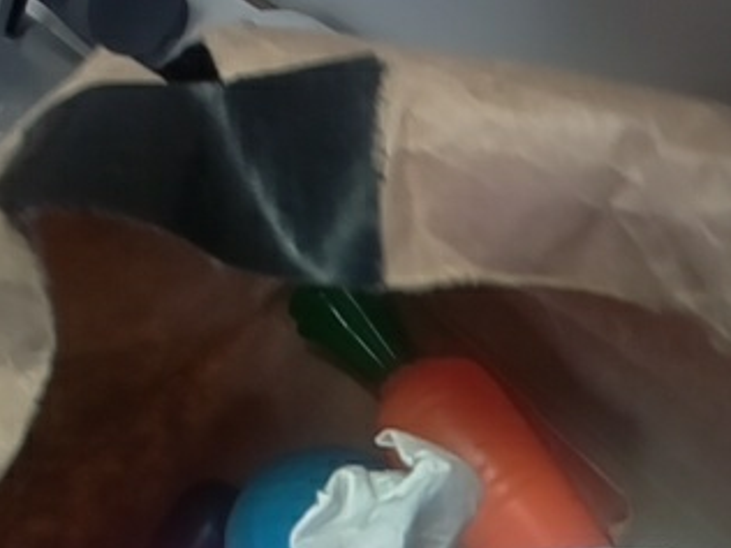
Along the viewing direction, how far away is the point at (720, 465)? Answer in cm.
about 15.3 cm

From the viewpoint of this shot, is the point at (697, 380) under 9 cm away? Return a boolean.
false

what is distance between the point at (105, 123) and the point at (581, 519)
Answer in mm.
about 117 mm

